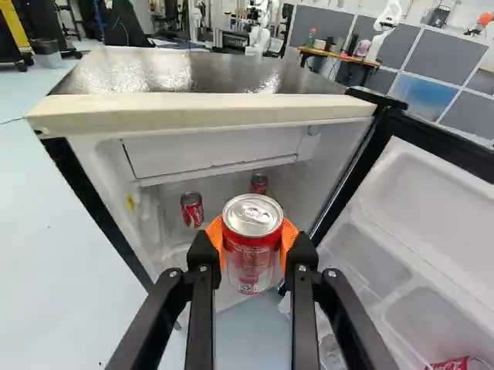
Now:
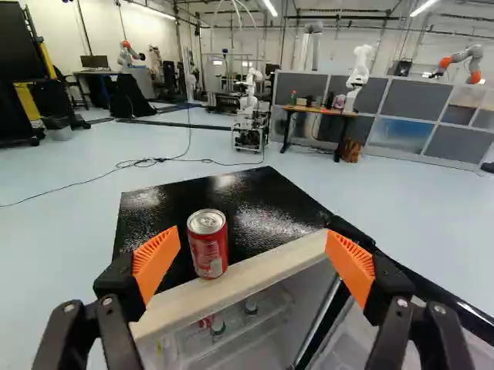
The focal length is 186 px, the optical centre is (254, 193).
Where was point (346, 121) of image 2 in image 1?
[366, 74]
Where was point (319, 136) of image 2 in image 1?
hidden
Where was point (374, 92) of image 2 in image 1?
[402, 42]
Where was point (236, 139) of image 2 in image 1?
hidden
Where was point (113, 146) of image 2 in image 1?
hidden
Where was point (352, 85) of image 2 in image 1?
[380, 25]
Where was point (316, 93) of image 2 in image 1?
[337, 35]
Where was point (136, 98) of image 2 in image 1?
[132, 28]
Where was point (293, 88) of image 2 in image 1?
[313, 26]
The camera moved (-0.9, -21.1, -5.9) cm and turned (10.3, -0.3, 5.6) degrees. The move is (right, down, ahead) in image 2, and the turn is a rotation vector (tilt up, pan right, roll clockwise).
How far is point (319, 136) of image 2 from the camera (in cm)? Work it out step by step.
Same point in image 1: hidden, so can't triangulate
Depth ≈ 348.4 cm
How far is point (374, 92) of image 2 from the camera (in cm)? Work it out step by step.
Same point in image 1: (402, 42)
Lens distortion: too large to triangulate
Depth ≈ 292.0 cm
